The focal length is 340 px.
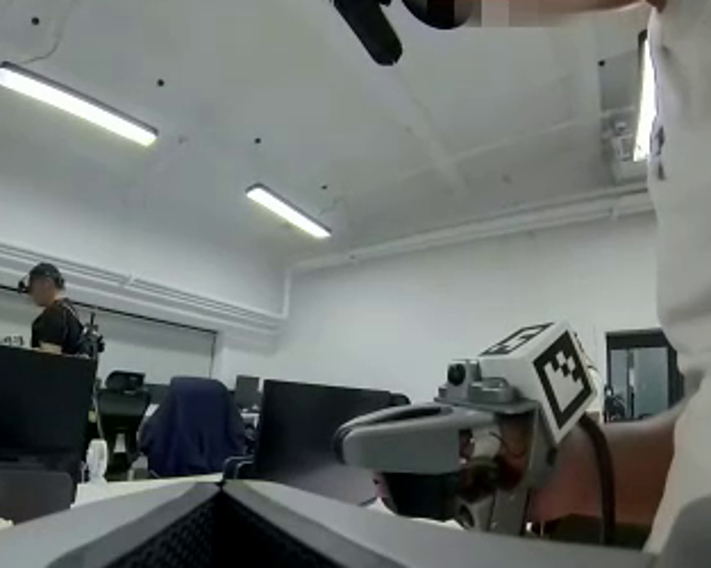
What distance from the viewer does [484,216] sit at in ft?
12.989

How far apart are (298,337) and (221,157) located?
254.9cm

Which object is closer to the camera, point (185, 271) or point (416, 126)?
point (416, 126)

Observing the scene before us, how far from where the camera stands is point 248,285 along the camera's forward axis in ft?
14.458

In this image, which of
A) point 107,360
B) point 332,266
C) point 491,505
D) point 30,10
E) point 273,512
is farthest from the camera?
point 332,266

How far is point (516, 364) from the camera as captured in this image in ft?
0.802

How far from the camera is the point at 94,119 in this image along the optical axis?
1.814 meters

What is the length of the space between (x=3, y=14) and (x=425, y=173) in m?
4.132

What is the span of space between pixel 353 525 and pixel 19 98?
3726mm

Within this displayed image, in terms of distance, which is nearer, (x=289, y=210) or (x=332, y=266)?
(x=289, y=210)

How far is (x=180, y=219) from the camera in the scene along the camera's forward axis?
3.674m

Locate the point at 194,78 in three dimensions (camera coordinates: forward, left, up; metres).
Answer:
(2.366, 1.167, 1.721)

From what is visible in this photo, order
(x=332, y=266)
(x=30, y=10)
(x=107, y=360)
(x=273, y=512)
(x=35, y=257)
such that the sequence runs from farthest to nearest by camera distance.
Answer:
(x=332, y=266) > (x=107, y=360) > (x=35, y=257) > (x=30, y=10) > (x=273, y=512)

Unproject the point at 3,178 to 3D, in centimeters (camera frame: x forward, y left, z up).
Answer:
(200.8, 312.9, 112.0)

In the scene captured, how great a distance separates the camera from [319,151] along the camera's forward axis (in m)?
3.461

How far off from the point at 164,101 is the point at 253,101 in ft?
2.566

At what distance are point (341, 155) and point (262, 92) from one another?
44.07 inches

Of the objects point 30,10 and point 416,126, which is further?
point 416,126

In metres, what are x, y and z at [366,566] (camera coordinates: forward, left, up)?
(0.058, -0.007, -0.054)

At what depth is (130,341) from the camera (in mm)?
3395

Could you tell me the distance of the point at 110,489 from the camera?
85.4 cm

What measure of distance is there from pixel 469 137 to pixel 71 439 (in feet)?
12.377

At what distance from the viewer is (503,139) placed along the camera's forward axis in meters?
3.406
